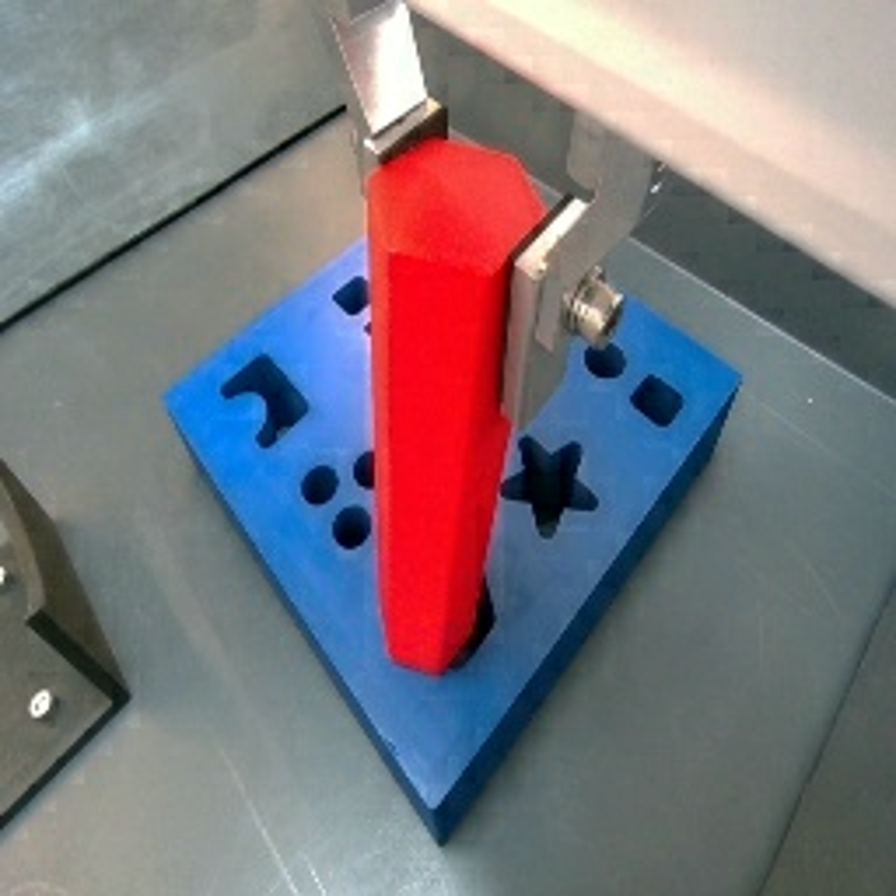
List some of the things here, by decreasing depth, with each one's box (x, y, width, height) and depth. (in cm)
blue shape sorting board: [164, 242, 574, 598]; 34.6 cm
black metal bracket: [0, 462, 130, 364]; 28.0 cm

